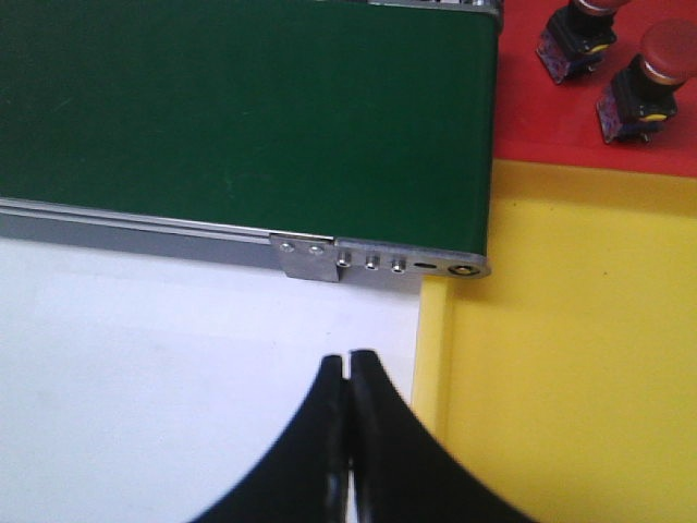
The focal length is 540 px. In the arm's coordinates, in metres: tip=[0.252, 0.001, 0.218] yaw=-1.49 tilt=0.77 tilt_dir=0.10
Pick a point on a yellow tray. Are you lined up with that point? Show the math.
Yellow tray: pixel (555, 378)
Spot straight below the gripper: (365, 448)
Gap right in the picture ~ 0.109 m
Gap up in the picture ~ 0.035 m
Picture right, in the arm's axes = (cos(yaw), sin(yaw)) = (cos(-1.49), sin(-1.49)) = (0.081, -0.997)
Picture up, in the arm's axes = (-sin(yaw), cos(yaw)) = (0.997, 0.081)
Move = gap right * picture right + gap up * picture up = 0.109 * (0.081, -0.997) + 0.035 * (0.997, 0.081) = (0.044, -0.106) m
New position = tip + move = (0.252, 0.001) + (0.044, -0.106) = (0.296, -0.105) m
Distance to move = sqrt(0.044**2 + (-0.106)**2) = 0.115 m
Lined up (within 0.02 m)? 0.115 >= 0.02, so no
